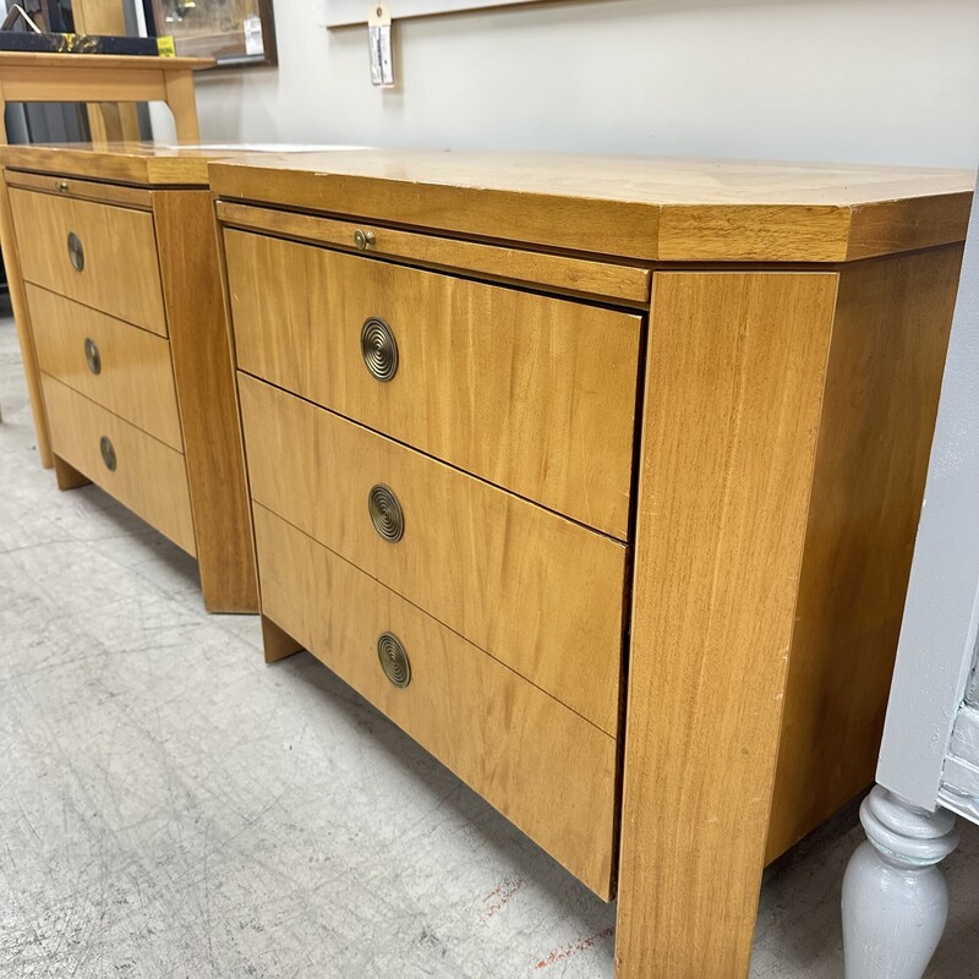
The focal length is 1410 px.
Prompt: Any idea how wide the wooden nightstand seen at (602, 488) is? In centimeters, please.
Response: I'd put it at 69cm.

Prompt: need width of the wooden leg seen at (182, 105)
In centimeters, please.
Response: I'd estimate 4cm.

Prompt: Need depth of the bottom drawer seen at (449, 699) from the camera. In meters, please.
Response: Roughly 1.30m.

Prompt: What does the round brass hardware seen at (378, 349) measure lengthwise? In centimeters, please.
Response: around 6cm

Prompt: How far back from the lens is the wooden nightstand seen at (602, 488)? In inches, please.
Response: 42in from the camera.

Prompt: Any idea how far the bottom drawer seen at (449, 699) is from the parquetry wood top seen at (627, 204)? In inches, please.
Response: approx 21in

